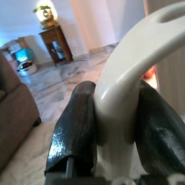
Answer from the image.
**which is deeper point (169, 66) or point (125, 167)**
point (169, 66)

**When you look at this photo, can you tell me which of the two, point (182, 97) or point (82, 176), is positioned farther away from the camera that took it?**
point (182, 97)

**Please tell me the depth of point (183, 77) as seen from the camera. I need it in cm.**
90.1

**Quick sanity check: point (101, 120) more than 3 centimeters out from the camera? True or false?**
true

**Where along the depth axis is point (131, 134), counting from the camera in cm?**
7.3

